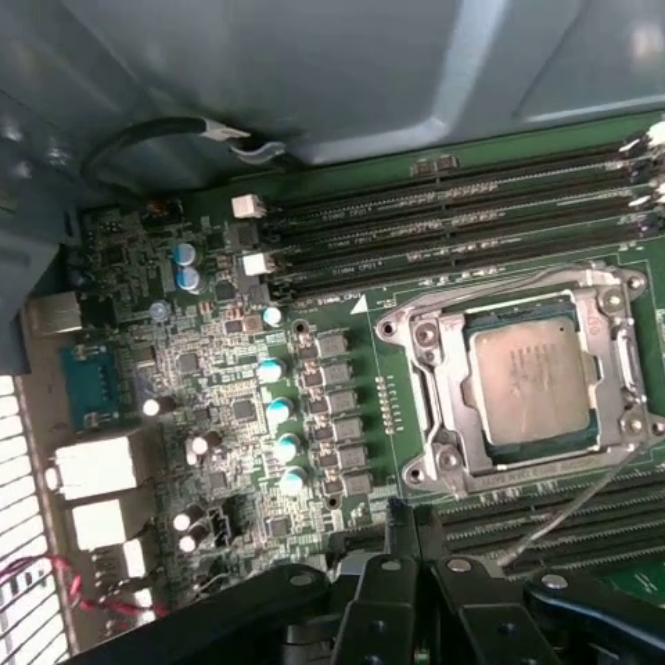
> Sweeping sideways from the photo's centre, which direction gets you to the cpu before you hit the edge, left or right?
right
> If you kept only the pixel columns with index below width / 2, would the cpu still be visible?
no
